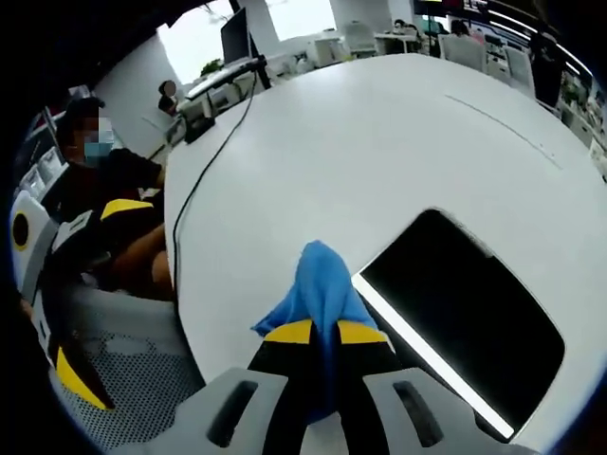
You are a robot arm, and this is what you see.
Q1. which one closer to camera, the spot at pixel column 244, row 219 or the spot at pixel column 279, row 281?
A1. The spot at pixel column 279, row 281 is in front.

Q2. What's the length of the vector from the spot at pixel column 465, row 137 to the spot at pixel column 281, row 63 in m?
A2. 4.860 meters

Q3. Depth to the spot at pixel column 281, row 63, please. Give it in m.
A3. About 3.255 meters.

Q4. How long would a straight line from the spot at pixel column 228, row 196 to the spot at pixel column 239, row 181 be in m?
A4. It's about 0.026 meters.

Q5. Quick one: the spot at pixel column 309, row 100 nearer the lens than the spot at pixel column 465, row 137? Answer yes or no.
A5. no

Q6. Give the 3D distance separating the spot at pixel column 309, row 100 and the spot at pixel column 279, row 281. Give it in m.
A6. Somewhere around 0.357 meters.

